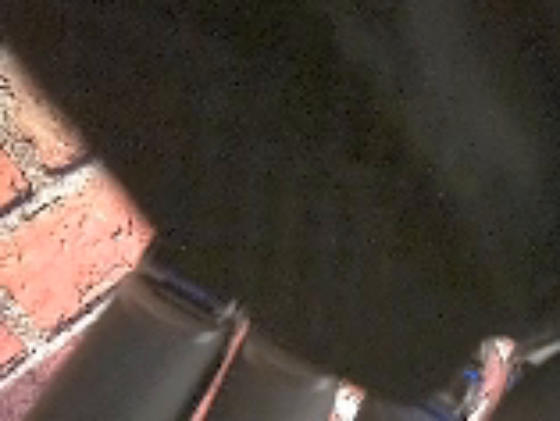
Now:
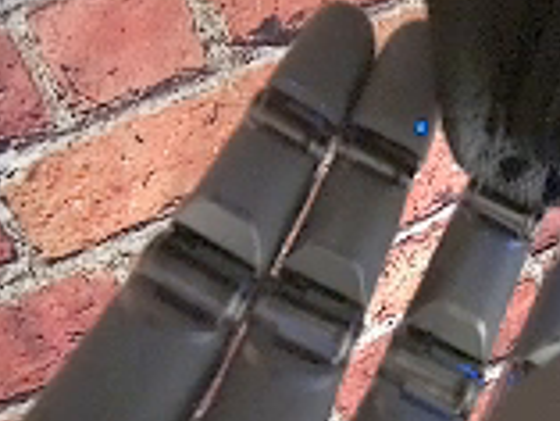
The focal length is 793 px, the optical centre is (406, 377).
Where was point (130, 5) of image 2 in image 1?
out of view
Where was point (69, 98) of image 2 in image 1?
out of view
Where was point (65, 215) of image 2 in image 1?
out of view
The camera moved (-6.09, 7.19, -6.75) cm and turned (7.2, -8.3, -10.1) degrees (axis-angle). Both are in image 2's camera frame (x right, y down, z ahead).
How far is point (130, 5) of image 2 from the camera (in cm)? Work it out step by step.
Match in image 1: out of view, so can't triangulate
Depth ≈ 44.8 cm
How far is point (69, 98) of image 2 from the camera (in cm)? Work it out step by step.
Match in image 1: out of view, so can't triangulate
Depth ≈ 45.7 cm
